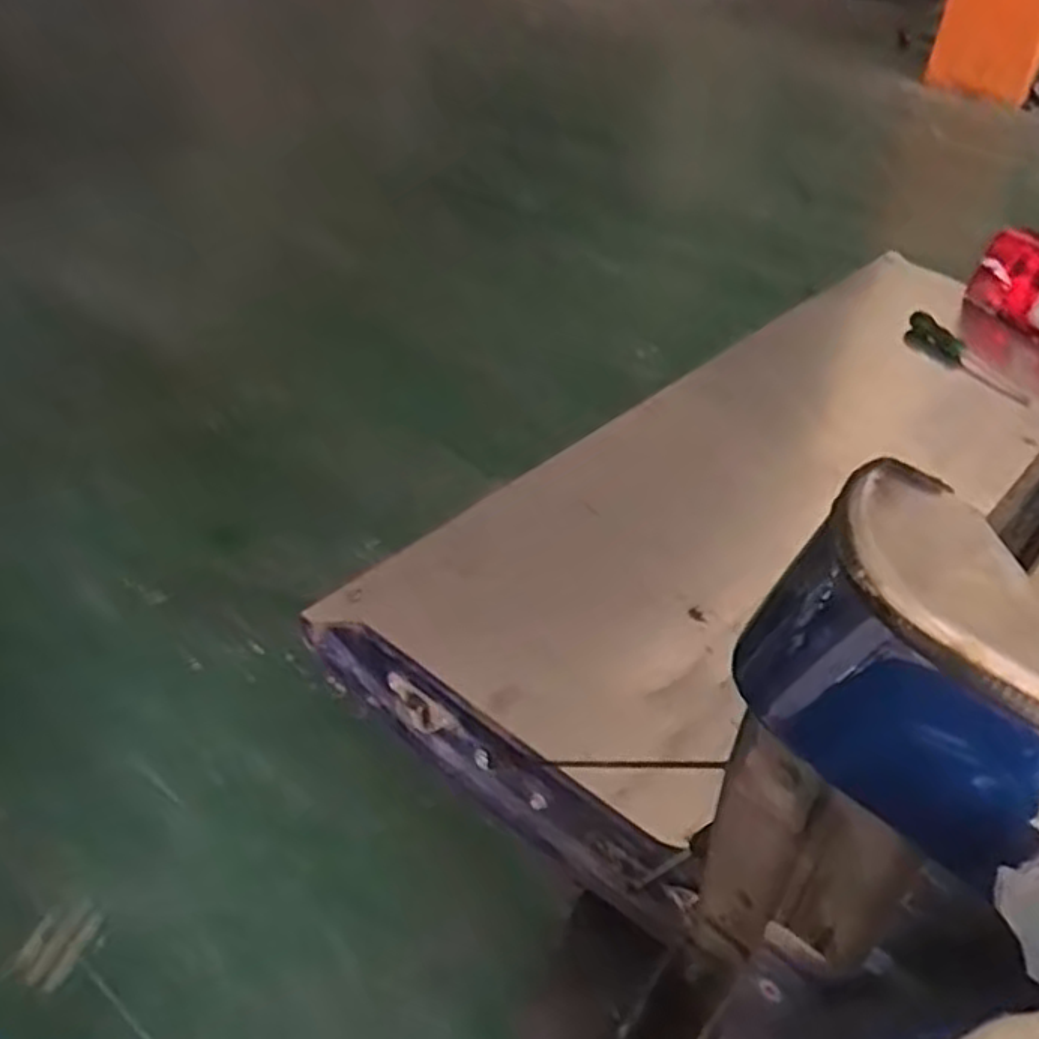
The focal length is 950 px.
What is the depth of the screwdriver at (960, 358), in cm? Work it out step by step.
Edge pixels: (905, 328), (1028, 396)
Real size across the line of sight: about 23.4 cm
Size in the image = sqrt((1028 - 905)^2 + (396 - 328)^2) = 141 px
Distance = focal length * real size / size in the image = 950 * 23.4 / 141 = 157.7 cm
